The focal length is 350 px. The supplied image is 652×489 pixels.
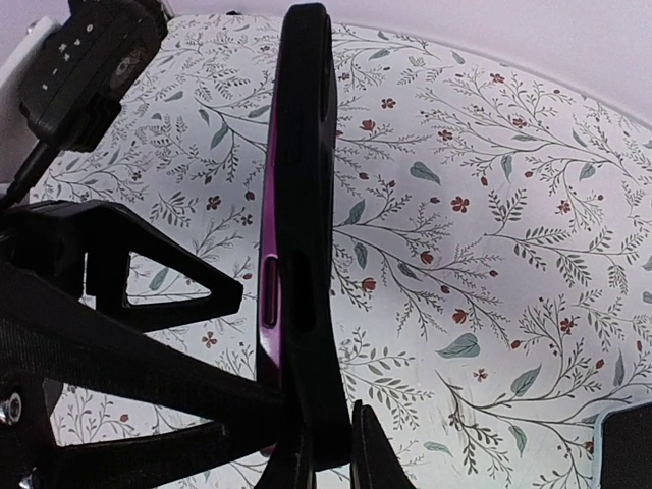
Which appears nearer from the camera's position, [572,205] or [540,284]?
[540,284]

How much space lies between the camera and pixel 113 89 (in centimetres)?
9.1

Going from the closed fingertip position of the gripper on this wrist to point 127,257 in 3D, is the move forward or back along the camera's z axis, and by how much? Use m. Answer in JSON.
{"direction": "forward", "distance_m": 0.051}

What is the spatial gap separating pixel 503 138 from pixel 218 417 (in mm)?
354

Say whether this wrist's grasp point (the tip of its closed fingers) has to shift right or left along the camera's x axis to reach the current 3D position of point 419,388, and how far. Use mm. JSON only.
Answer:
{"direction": "right", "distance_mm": 67}

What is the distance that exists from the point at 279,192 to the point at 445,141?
0.938 ft

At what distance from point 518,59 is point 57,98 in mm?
482

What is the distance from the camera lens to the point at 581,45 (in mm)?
296

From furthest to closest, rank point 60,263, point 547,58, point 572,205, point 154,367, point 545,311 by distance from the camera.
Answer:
point 547,58, point 572,205, point 545,311, point 60,263, point 154,367

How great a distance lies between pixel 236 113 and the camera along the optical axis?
0.383 meters

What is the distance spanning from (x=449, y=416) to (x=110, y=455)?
0.756 feet

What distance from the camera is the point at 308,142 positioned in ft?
0.279

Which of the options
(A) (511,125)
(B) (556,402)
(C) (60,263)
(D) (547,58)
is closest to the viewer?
(C) (60,263)

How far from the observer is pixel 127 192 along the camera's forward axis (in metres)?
0.363

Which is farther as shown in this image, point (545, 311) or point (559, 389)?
point (545, 311)

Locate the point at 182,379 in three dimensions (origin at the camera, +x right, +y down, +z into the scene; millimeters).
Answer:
(-29, 27, 62)

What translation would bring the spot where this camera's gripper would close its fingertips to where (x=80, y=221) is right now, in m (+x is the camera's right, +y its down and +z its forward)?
(-0.099, -0.061, 0.021)

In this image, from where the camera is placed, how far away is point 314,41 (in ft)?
0.293

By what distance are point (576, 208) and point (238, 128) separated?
1.198 ft

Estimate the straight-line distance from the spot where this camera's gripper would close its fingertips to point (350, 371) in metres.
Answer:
0.165

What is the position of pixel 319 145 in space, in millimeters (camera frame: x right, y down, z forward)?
(-2, -25, 86)

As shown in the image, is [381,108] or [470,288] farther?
[381,108]

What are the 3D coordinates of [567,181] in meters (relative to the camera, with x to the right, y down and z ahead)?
(0.239, -0.060, 0.285)

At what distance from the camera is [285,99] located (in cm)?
8.7

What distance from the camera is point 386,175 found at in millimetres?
316

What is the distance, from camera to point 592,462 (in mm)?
184

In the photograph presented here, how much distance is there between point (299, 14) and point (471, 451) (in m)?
0.279
